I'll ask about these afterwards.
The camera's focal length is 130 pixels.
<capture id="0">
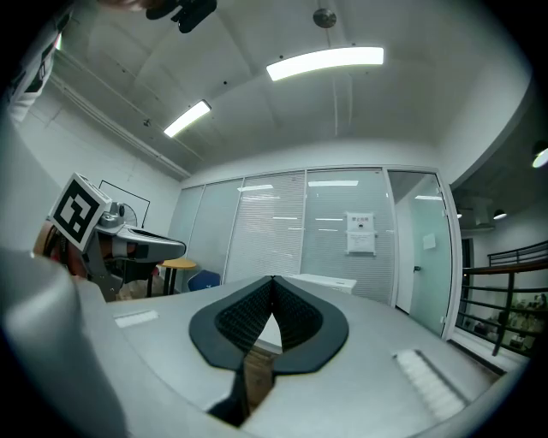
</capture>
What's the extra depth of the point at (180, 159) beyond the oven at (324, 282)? By about 8.4 ft.
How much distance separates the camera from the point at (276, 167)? Around 6.6 ft.
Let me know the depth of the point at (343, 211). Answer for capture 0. Looks like 4.7 ft.
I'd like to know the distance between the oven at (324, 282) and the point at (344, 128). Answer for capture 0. Roughly 7.6 ft in a straight line.
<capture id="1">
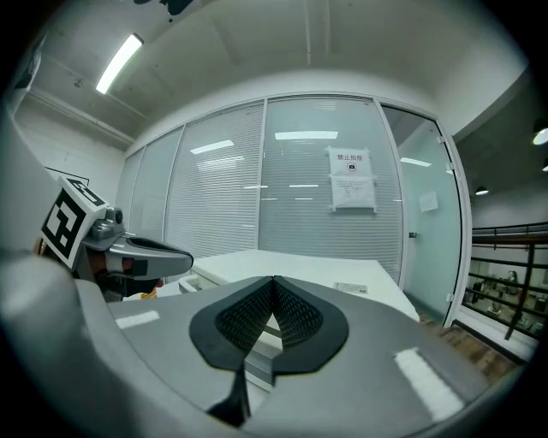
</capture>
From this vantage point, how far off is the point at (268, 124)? 3.3 ft, roughly.
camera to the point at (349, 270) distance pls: 0.7 ft or so.
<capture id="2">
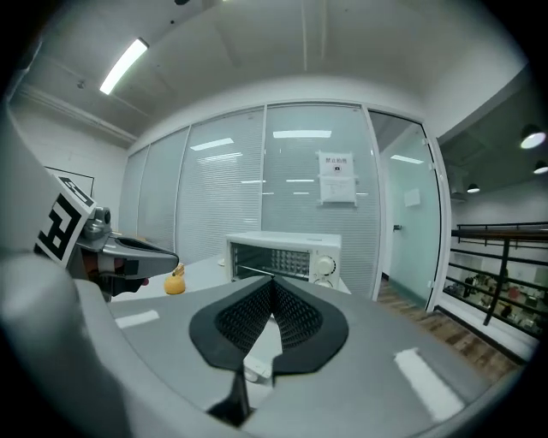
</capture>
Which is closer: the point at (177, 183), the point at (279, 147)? It's the point at (279, 147).
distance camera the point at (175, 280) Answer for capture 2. It's roughly 1.4 ft from the lens.
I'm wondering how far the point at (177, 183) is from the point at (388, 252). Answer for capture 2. 10.3 ft or so.
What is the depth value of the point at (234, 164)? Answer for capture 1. 3.3 ft, roughly.
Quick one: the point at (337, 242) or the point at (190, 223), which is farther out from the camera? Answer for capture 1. My answer is the point at (190, 223).
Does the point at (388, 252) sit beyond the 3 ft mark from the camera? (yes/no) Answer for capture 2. yes
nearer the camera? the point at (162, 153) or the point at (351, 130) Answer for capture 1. Should be the point at (351, 130).
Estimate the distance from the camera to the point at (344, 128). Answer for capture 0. Its depth is about 5.8 ft.
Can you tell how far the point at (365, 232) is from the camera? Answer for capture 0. 4.1 ft.
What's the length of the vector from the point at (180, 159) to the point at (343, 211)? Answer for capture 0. Estimated: 14.7 ft.
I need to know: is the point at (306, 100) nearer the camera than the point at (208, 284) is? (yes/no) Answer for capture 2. no
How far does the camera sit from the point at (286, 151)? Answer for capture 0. I'd say 6.7 ft.
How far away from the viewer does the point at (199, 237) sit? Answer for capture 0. Maybe 7.2 ft.
